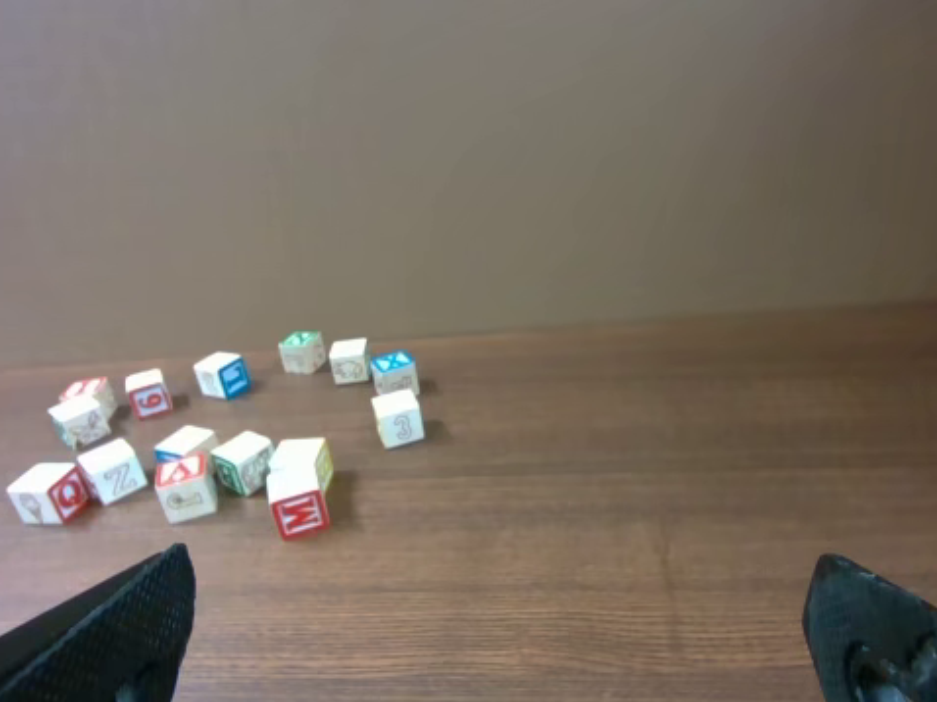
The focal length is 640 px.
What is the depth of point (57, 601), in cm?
35.7
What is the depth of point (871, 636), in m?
0.079
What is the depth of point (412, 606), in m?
0.329
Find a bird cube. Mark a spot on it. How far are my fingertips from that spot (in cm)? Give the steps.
Where the fingertips would meet: pixel (498, 585), depth ≈ 9.5 cm
Bird cube: pixel (185, 473), depth ≈ 40.8 cm
Ahead = object depth - fingertip depth = 40.8 - 9.5 = 31.3 cm
Right of the fingertips ≈ -20.3 cm
Down from the fingertips ≈ 4.4 cm
Distance = √(ahead² + right² + down²) = √(31.3² + (-20.3)² + 4.4²) = 37.6 cm
